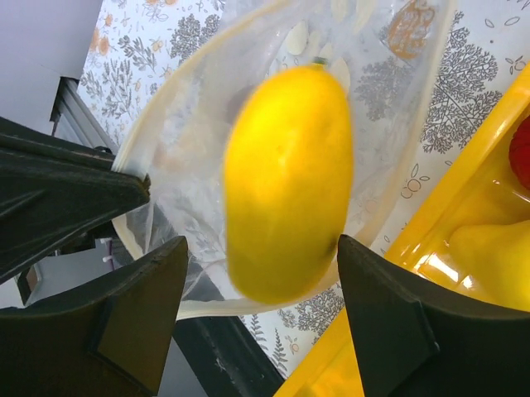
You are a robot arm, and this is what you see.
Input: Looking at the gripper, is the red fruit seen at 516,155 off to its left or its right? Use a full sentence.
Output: With respect to the fingers, the red fruit seen at 516,155 is located on the right.
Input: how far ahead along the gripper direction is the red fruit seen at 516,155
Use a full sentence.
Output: The approach-axis offset between the TCP and the red fruit seen at 516,155 is 0.049 m.
